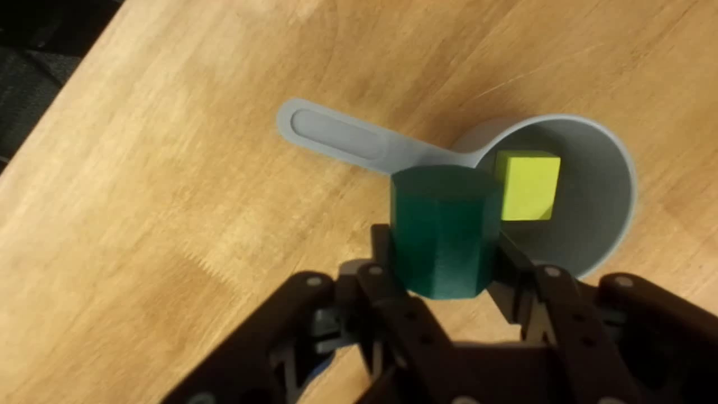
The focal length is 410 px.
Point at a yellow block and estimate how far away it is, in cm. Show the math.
Location: (530, 188)
Edge pixels: (528, 150), (528, 220)
Size in pixels = 220 − 150 = 70 px
True size ≈ 3.4 cm
Depth = focal length × true size / size in pixels = 410 × 3.4 / 70 = 19.9 cm
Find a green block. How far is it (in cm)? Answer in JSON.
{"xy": [446, 230], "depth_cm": 13.9}
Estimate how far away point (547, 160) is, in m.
0.192
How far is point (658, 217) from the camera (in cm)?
26.3
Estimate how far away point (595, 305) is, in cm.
11.6
